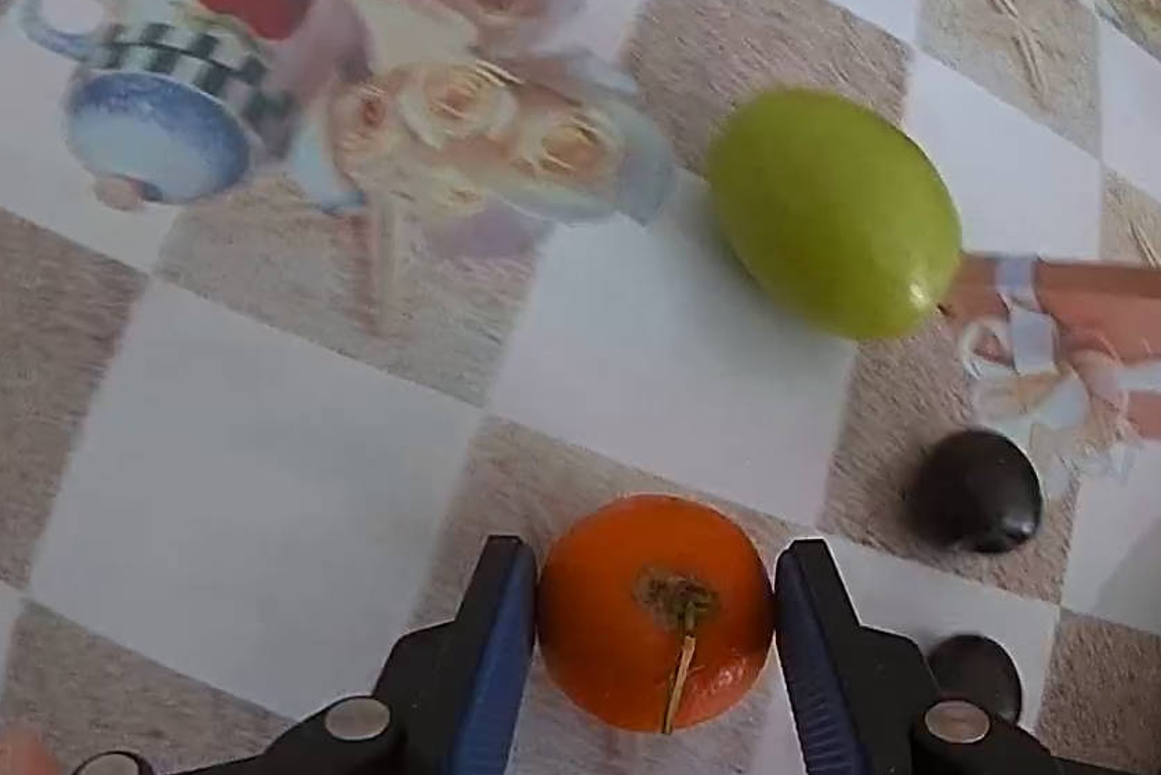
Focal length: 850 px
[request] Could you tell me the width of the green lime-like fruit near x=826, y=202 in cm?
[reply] 5.0 cm.
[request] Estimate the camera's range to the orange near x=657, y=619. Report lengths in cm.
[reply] 10.9 cm.
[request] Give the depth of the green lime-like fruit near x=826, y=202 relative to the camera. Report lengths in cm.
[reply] 14.0 cm.
